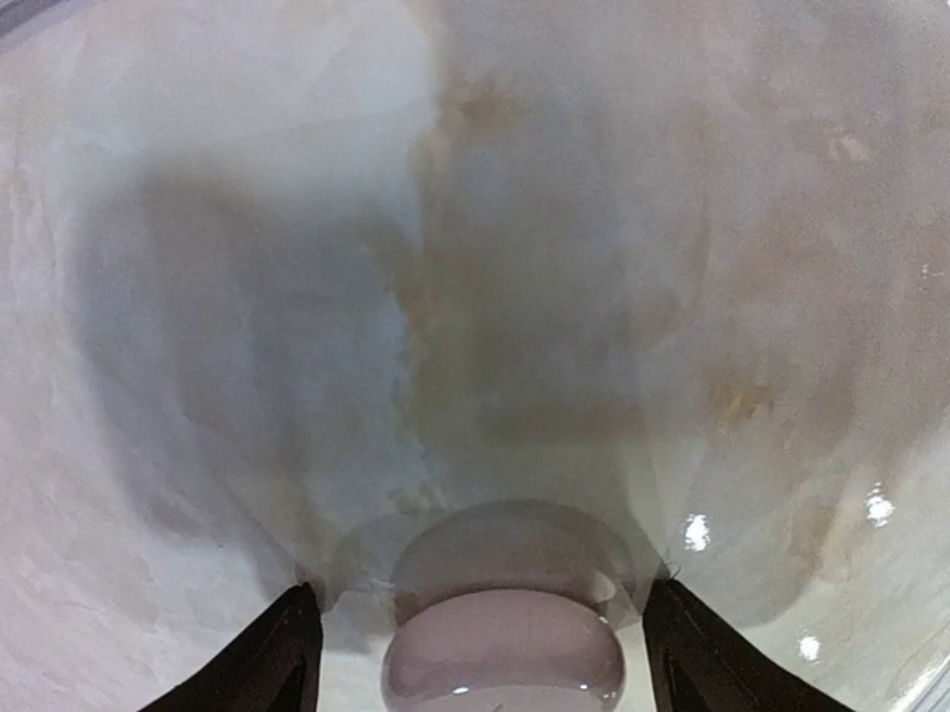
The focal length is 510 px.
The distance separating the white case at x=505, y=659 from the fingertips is 1 inch.
